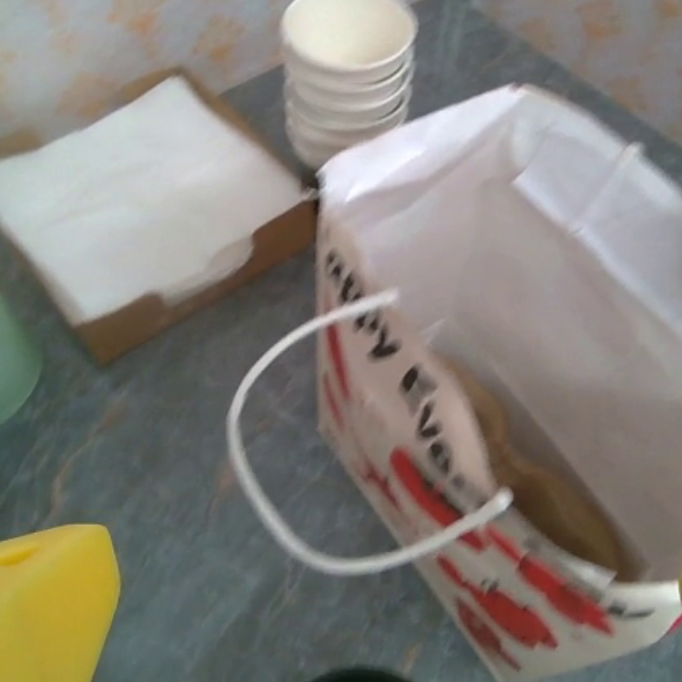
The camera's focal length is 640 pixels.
Compared with the jaws, the bag at column 528, row 351 is off to the right.
Projected onto the approach axis, the distance from the fingertips to the bag at column 528, row 351 comes to 28.3 cm.
